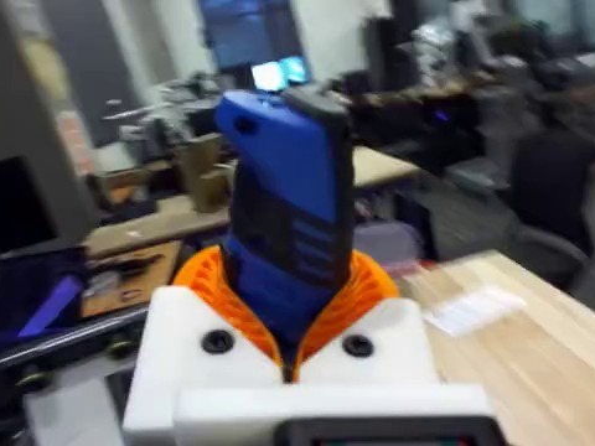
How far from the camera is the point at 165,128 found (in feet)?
13.545

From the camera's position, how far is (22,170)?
156.4 centimetres

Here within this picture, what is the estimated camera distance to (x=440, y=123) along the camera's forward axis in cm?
458.0

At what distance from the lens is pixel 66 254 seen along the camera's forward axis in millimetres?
1040

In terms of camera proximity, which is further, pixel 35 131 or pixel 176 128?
pixel 176 128

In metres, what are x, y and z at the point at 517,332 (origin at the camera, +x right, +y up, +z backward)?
(0.343, -0.171, -0.725)

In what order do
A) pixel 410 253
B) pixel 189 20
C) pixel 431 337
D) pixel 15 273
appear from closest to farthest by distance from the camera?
pixel 431 337, pixel 410 253, pixel 15 273, pixel 189 20

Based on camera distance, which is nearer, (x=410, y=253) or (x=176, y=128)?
(x=410, y=253)

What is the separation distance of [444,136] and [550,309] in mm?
3978

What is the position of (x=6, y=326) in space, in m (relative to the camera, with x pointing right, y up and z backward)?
(-0.679, -0.242, -1.032)

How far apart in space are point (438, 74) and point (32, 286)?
4423 mm

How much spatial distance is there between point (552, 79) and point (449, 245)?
1648 millimetres

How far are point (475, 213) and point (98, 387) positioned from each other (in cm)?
332.9

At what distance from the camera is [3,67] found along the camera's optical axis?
2.346 meters

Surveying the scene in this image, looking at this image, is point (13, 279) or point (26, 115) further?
point (26, 115)

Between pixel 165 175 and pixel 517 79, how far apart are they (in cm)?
279.8

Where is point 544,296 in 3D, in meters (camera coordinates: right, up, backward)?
(0.425, -0.127, -0.802)

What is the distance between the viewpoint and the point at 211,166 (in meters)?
2.329

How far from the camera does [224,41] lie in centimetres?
511.7

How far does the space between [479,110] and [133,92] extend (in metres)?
3.181

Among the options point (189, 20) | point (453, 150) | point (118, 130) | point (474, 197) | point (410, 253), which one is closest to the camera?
point (410, 253)

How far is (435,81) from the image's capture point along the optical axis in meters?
4.661

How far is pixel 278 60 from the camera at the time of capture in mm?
5304
